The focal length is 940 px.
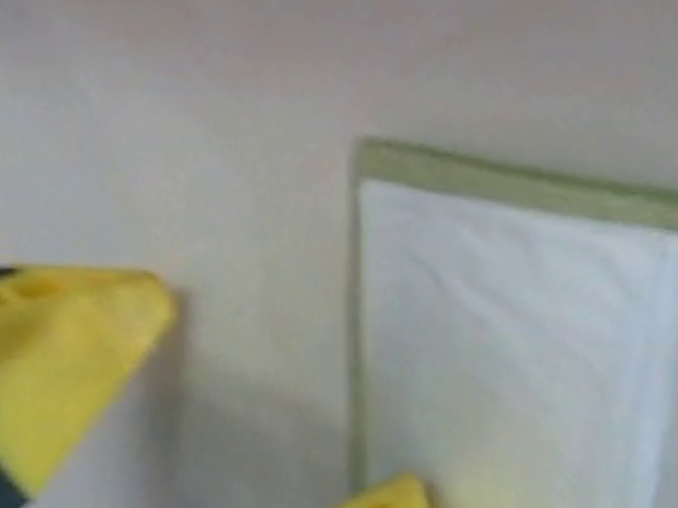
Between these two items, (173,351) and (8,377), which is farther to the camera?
(173,351)

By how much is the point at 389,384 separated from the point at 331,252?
30 mm

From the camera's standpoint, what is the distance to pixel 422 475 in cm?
18.7

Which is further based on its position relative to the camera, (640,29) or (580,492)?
(580,492)

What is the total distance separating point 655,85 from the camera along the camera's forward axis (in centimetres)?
13.7

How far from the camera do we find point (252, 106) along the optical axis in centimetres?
21.0

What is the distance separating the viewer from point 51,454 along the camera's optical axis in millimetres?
233

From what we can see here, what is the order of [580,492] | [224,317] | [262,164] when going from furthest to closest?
[224,317], [262,164], [580,492]

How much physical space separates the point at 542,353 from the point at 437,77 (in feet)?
0.17

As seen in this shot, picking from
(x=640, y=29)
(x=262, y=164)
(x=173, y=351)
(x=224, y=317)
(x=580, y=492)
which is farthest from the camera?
(x=173, y=351)

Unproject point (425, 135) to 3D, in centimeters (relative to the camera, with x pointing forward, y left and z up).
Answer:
(17.3, -1.6, 2.2)

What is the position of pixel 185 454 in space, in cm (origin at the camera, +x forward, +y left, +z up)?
(25.8, 4.2, -5.5)

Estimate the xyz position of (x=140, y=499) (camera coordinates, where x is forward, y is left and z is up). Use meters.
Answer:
(0.284, 0.060, -0.074)

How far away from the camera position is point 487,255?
0.17 metres

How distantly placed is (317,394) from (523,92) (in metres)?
0.09

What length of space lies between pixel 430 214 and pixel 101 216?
0.13m

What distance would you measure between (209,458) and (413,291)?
0.10 m

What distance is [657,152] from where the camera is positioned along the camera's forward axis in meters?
0.14

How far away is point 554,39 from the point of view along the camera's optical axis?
0.15 meters

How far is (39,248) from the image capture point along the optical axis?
30.9cm

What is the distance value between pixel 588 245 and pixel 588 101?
2.3cm

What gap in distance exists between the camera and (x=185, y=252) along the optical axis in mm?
241
